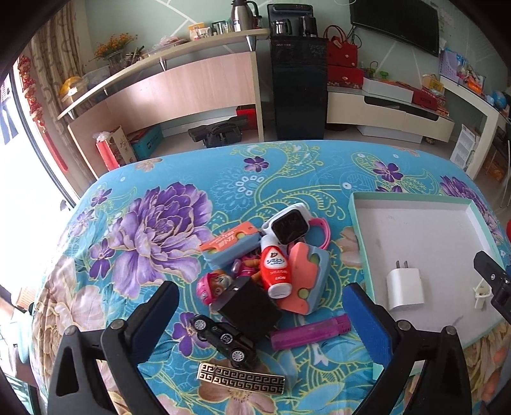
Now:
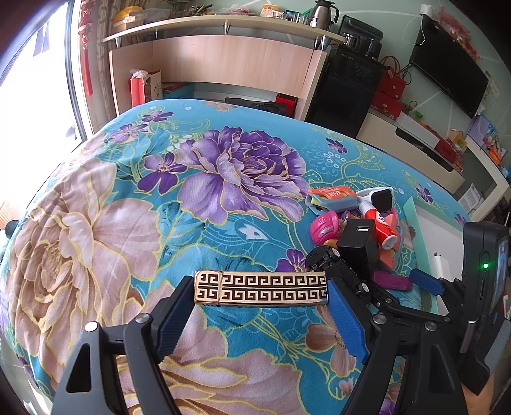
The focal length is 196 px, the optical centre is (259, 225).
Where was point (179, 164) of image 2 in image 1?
[110, 248]
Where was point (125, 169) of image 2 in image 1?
[80, 263]
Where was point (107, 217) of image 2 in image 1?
[76, 303]
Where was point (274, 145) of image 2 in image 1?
[185, 196]
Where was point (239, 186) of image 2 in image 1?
[148, 258]
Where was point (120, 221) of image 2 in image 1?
[83, 305]
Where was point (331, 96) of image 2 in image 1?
[285, 90]
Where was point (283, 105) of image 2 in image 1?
[244, 116]
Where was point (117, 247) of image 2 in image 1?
[84, 325]
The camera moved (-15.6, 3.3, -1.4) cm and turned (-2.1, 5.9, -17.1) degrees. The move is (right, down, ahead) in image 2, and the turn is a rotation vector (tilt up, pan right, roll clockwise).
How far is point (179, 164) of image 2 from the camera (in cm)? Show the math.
Match in image 1: (110, 248)
Lens distortion: too large to triangulate
Estimated depth ≈ 23.6 cm
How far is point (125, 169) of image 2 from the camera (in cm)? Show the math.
Match in image 1: (80, 263)
Lens distortion: too large to triangulate
Estimated depth ≈ 20.6 cm
